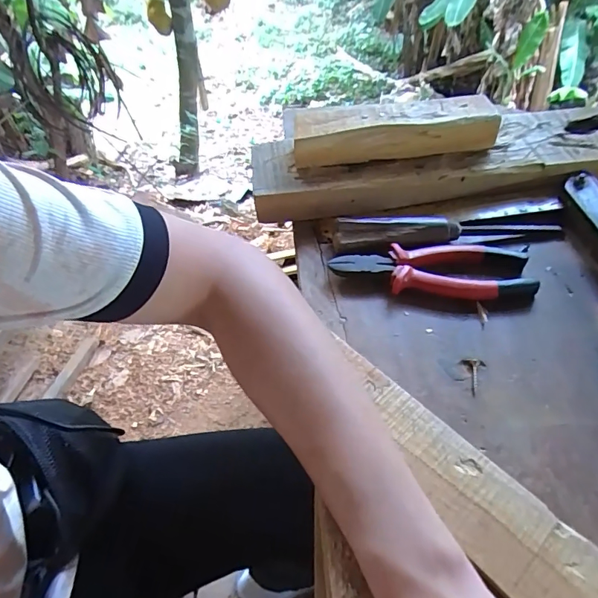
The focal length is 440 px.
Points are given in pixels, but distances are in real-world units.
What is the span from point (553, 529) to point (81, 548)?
411 millimetres

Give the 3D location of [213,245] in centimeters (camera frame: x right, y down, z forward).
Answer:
(-6.7, -4.2, 34.7)

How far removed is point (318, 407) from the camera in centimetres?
28.3

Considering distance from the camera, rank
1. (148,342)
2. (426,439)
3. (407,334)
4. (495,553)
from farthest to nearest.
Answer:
1. (148,342)
2. (407,334)
3. (426,439)
4. (495,553)

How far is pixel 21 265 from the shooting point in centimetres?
25.7

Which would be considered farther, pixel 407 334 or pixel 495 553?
pixel 407 334

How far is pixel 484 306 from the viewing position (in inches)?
15.64

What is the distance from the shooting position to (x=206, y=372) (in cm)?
127.1

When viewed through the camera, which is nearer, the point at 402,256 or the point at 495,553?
the point at 495,553

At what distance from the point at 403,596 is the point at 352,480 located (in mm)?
62

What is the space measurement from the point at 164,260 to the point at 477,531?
0.277 m

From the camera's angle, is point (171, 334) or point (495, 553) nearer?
point (495, 553)

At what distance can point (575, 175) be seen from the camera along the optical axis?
471 mm

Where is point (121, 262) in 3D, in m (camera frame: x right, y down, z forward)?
(-0.114, -0.023, 0.285)

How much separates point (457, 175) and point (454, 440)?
28.0 cm

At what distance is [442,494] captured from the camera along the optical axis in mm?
296

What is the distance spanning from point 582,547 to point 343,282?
26.2cm

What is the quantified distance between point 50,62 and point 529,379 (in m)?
2.609

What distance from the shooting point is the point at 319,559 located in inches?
14.57

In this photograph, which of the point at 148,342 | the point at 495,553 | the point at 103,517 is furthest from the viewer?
the point at 148,342

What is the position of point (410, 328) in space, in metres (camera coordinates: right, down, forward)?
(0.099, 0.026, 0.391)

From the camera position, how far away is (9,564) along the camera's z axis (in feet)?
1.108

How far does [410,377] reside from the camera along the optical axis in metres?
0.361
